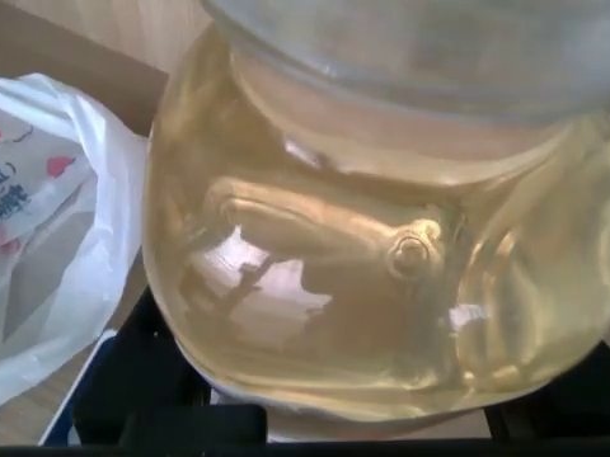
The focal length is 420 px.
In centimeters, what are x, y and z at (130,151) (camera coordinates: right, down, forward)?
(-15.2, -6.7, 35.7)

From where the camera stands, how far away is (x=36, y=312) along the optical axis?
35.3cm

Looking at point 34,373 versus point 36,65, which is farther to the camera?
point 36,65

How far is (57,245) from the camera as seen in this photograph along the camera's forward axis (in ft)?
1.289

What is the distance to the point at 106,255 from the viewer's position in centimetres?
33.1

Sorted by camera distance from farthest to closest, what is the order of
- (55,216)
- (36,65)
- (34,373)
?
(36,65) > (55,216) > (34,373)

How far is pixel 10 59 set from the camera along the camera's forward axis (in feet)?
1.650

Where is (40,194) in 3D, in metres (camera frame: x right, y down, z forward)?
(-0.269, -0.034, 0.413)

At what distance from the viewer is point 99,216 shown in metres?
0.335

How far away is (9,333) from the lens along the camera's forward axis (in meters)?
0.344

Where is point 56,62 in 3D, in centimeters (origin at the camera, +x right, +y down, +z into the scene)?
(-31.2, -20.9, 51.0)

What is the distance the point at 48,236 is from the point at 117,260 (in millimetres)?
120

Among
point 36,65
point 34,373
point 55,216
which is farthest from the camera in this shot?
point 36,65

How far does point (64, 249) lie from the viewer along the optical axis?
390 millimetres

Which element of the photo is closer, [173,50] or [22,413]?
[22,413]

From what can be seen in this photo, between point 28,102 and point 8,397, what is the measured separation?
0.808 feet

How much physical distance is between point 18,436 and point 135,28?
42.8 centimetres

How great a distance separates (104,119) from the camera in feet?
1.137

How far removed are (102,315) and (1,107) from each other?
211 millimetres

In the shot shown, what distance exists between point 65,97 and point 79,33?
237 mm

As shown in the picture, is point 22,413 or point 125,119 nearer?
point 22,413

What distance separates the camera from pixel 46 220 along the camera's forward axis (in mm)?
405

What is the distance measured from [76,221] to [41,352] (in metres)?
0.148
